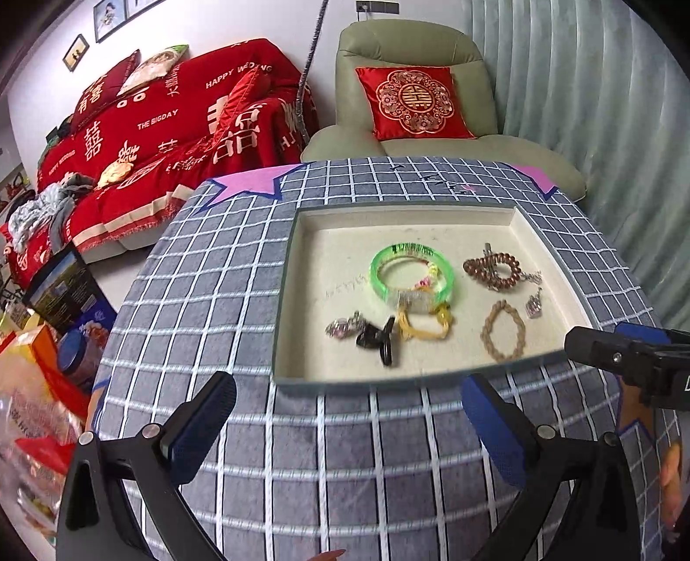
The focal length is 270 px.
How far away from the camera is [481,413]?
3.21 inches

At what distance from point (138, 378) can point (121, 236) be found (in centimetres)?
119.5

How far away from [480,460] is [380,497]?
76 millimetres

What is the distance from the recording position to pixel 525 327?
21.2cm

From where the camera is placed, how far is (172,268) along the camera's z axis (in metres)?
0.306

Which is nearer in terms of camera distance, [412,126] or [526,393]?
[526,393]

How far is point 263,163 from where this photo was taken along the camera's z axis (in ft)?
2.730

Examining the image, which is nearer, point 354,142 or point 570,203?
point 570,203

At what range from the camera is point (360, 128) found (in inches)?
35.82

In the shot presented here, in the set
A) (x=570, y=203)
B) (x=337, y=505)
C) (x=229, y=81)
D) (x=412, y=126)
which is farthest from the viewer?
(x=229, y=81)

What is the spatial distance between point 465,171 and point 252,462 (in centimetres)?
53.7

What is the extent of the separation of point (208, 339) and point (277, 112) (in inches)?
31.90

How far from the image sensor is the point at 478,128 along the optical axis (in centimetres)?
97.1

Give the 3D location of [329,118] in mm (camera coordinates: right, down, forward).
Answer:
(-92, -954, 1381)

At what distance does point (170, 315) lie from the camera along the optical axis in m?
0.253

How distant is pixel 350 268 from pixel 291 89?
50.27 inches

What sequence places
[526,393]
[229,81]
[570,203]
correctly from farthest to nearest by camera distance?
[229,81]
[570,203]
[526,393]

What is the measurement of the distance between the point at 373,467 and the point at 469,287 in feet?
0.618

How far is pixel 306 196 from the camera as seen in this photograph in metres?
0.390

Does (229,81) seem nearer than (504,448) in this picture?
No

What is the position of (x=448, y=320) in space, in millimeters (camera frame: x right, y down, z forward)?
(88, 33, 217)

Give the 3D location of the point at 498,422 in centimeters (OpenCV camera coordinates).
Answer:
(5.0, 4.6, 6.9)

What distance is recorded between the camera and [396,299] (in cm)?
22.4
